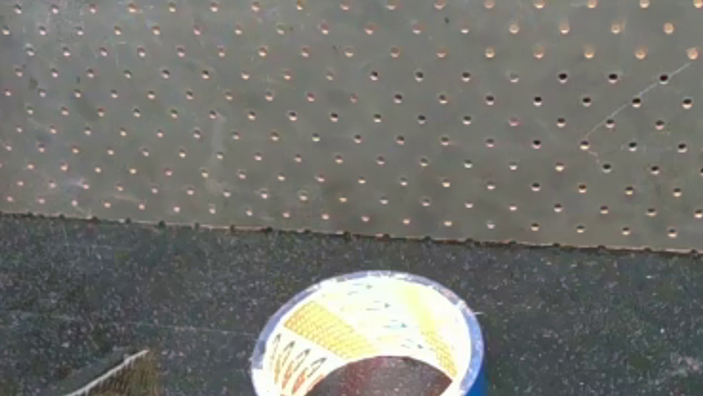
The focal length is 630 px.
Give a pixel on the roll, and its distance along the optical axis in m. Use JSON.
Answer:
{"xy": [374, 377], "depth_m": 0.301}

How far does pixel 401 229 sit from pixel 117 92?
0.634ft

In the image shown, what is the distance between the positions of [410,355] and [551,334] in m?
0.07

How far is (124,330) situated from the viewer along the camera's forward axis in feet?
1.17

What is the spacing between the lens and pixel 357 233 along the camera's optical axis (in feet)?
1.30

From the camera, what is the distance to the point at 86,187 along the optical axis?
1.465 feet

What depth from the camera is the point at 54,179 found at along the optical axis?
45.3cm

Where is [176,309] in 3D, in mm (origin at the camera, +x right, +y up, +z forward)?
(-94, -61, 366)

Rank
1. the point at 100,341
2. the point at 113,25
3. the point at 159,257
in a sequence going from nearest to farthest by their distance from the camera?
the point at 100,341 < the point at 113,25 < the point at 159,257

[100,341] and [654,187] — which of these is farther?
[100,341]

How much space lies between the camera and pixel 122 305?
376mm

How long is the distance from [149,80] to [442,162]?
7.23 inches

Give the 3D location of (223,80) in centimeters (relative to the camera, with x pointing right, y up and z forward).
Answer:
(-7.3, 6.9, 37.7)

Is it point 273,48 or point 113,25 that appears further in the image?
point 113,25

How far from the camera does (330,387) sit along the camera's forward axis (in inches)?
11.82

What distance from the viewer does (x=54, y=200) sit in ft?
1.51

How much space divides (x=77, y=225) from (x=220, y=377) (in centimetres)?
19.5

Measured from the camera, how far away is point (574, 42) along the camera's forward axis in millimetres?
302
